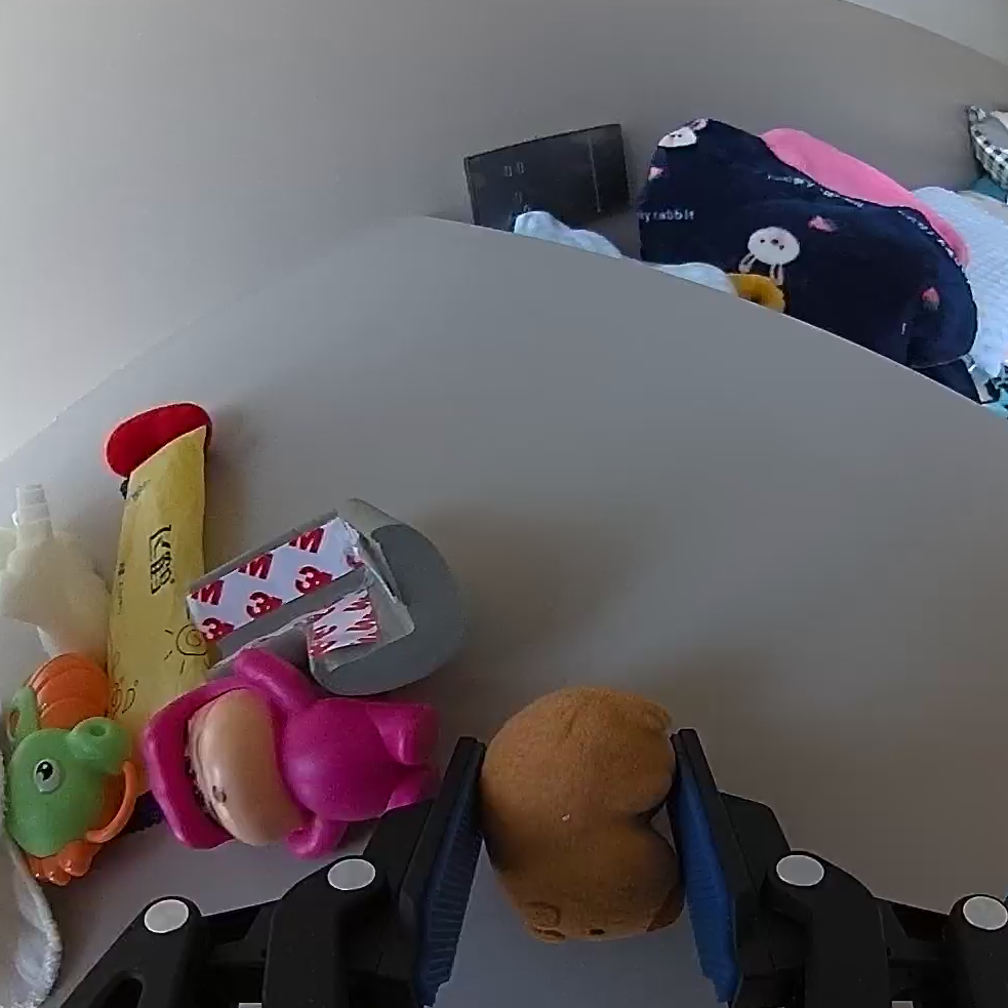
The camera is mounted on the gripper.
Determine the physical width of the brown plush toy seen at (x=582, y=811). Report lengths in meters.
0.030m.
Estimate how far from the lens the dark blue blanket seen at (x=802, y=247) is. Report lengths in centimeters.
37.6cm.
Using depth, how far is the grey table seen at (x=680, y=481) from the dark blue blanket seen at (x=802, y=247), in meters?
0.311m.
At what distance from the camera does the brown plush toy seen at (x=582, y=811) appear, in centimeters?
9.6cm.
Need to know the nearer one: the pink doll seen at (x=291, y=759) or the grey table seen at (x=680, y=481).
The pink doll.
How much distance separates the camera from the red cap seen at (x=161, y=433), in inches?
8.0in.
